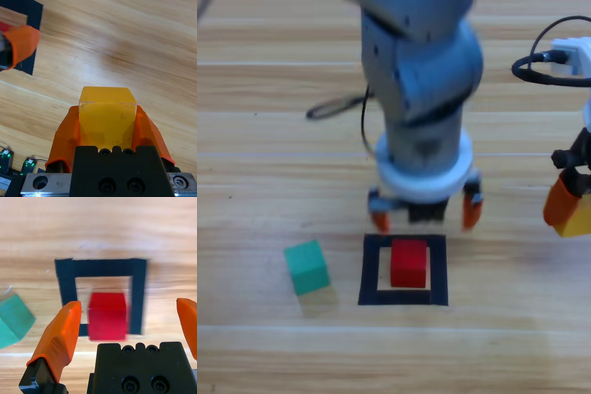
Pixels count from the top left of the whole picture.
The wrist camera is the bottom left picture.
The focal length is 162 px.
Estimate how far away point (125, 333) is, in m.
0.170
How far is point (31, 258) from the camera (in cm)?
17.2
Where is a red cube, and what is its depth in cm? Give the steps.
Location: (108, 316)
Edges: (88, 316), (126, 316)
Apparent span = 126 − 88 = 38 px
True span ≈ 3.7 cm
Distance = focal length × true span / apparent span = 162 × 3.7 / 38 = 15.8 cm
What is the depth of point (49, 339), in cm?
9.3
